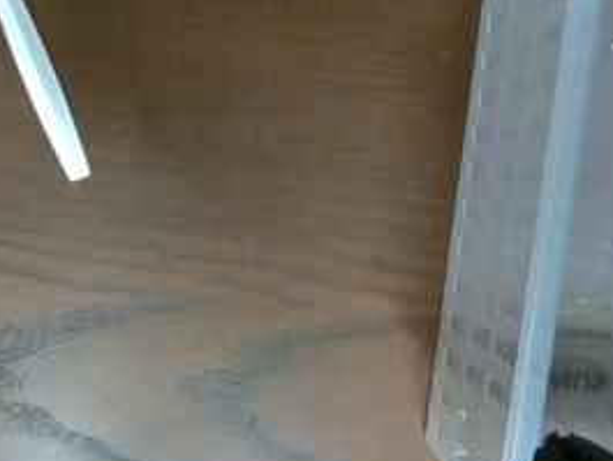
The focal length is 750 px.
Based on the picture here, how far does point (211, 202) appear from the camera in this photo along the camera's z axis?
27.7cm

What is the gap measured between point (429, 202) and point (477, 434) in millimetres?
87

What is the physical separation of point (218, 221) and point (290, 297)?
0.040 metres

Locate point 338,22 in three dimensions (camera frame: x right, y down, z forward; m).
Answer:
(0.011, -0.077, 0.282)

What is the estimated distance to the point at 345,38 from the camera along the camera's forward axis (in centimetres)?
28.3

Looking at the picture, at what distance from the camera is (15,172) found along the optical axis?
261 mm

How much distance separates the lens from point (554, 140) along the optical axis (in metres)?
0.212

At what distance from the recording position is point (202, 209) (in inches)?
10.91

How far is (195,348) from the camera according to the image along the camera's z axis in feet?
0.921

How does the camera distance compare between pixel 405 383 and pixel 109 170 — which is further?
pixel 405 383

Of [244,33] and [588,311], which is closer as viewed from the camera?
[244,33]

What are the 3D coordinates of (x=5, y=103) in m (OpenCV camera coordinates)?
(-0.109, -0.046, 0.258)

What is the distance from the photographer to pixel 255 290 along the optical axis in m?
0.284

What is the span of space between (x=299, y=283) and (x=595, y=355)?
11.8 centimetres

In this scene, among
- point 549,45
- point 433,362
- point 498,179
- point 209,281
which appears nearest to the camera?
point 549,45

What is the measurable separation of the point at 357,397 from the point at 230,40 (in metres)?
0.142

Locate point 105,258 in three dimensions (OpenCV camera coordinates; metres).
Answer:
(-0.075, 0.010, 0.271)

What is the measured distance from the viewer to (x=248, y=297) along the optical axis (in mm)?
283

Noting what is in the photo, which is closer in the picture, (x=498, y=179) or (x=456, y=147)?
(x=498, y=179)

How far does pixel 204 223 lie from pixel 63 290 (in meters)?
0.058

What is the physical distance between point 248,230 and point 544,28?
11.8 centimetres

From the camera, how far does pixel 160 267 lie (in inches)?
10.84

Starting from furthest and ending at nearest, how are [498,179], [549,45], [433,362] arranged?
[433,362] → [498,179] → [549,45]
